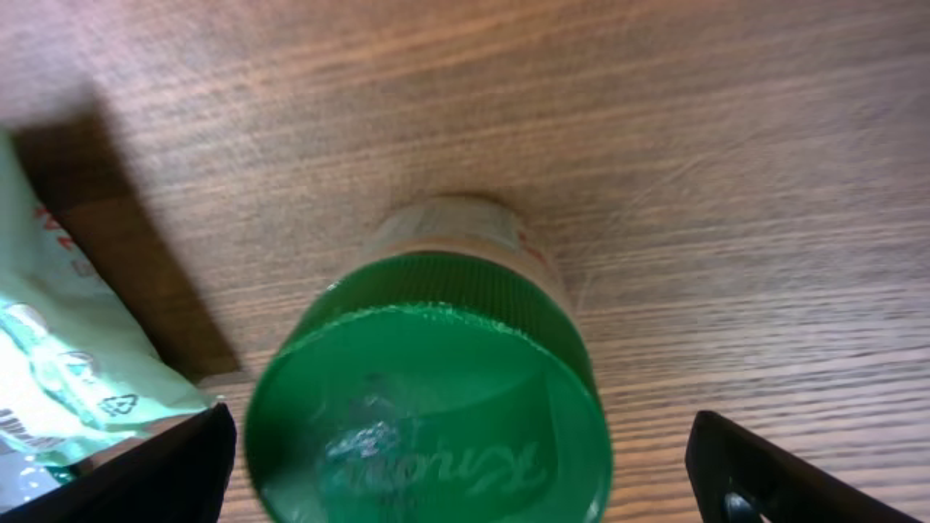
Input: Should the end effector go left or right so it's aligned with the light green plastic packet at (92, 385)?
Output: left
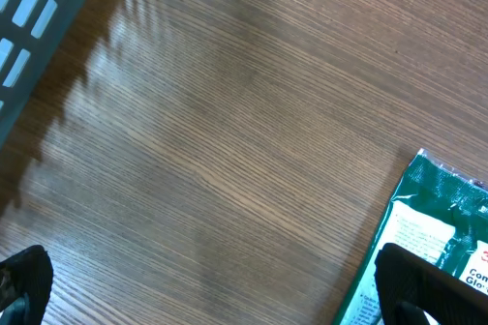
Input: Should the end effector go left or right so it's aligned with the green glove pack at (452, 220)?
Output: right
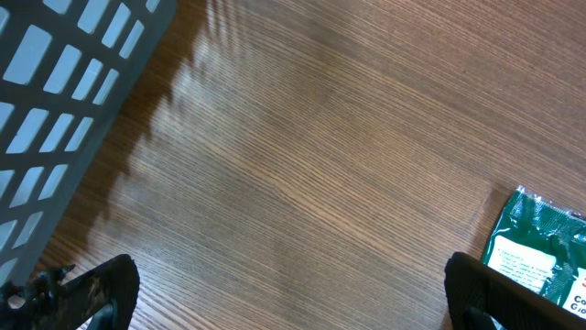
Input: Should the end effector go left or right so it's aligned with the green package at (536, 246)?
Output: right
